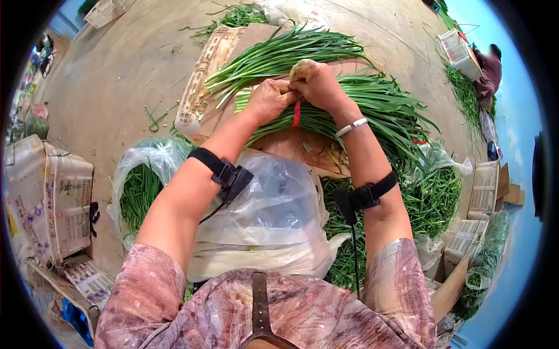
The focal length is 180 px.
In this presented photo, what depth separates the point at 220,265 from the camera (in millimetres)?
329

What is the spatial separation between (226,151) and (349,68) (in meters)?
0.423

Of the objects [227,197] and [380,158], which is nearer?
[380,158]

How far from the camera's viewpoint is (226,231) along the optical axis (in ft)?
1.089

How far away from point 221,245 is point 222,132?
0.765ft

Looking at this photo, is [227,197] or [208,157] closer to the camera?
[208,157]

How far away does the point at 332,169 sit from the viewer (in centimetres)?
41.0

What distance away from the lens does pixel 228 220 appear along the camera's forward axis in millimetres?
339

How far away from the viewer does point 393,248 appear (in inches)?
7.05

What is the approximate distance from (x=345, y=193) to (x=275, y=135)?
0.666ft

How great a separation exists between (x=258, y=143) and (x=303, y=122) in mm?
114

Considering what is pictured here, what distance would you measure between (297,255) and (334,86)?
32.4 cm

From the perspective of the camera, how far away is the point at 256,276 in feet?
0.800

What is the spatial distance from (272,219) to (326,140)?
217 millimetres

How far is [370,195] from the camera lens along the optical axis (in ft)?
0.799

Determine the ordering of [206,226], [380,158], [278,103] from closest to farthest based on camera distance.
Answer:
[380,158] < [278,103] < [206,226]

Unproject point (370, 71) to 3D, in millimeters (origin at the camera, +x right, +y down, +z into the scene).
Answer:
(288, -316, 412)

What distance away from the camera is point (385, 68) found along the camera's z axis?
2.702ft

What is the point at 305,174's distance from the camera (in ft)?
1.251

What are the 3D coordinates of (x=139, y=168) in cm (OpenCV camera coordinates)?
(-62.1, -3.5, 65.1)

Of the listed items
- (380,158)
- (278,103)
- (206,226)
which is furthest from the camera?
(206,226)

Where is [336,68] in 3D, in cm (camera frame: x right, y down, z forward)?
(17.5, -30.2, 41.2)

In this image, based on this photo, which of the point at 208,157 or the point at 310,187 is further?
the point at 310,187
